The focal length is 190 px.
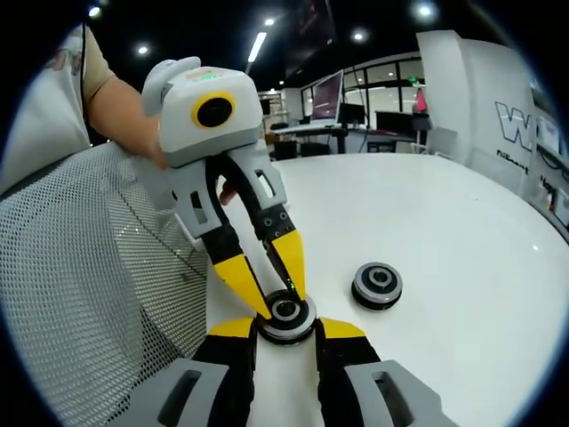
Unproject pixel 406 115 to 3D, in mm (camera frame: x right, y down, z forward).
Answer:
(1593, -1460, 1805)

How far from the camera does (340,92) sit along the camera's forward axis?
542 millimetres

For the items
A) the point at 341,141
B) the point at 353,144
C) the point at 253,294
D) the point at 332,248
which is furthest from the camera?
the point at 353,144

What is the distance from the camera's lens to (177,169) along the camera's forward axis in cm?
11.8

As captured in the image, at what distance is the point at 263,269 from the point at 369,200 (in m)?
0.218

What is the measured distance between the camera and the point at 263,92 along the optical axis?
3704 mm

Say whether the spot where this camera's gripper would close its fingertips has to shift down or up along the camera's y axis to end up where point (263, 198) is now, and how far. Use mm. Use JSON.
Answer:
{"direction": "up", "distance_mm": 80}

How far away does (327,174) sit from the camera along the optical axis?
1.408 feet

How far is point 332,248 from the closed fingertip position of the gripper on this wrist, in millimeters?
97

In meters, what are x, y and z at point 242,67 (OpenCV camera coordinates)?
(-0.847, -2.992, 2.553)

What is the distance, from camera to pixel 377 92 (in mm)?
2451

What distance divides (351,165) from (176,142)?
48.5 centimetres

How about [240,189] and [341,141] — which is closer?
[240,189]

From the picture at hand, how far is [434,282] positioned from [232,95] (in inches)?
9.07

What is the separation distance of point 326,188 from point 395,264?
0.723ft

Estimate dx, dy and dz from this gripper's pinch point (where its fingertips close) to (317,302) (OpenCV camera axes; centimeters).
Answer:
(2.2, 0.2, 2.0)

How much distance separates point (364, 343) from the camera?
7.3 centimetres

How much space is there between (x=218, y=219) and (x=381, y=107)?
11.801ft

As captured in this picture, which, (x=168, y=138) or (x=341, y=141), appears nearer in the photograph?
(x=168, y=138)

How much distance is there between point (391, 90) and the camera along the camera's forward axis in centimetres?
216.9

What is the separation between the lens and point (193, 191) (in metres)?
0.117

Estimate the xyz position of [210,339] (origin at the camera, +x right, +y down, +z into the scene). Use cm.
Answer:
(-3.8, 5.6, 7.4)

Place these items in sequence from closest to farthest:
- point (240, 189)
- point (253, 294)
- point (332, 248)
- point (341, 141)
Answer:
point (253, 294), point (240, 189), point (332, 248), point (341, 141)

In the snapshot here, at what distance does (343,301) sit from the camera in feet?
0.469

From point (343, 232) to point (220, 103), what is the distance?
19.4 centimetres

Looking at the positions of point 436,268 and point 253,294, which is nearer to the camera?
point 253,294

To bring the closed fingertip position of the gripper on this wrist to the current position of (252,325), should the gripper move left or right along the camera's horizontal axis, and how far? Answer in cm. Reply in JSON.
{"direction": "left", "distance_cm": 2.3}
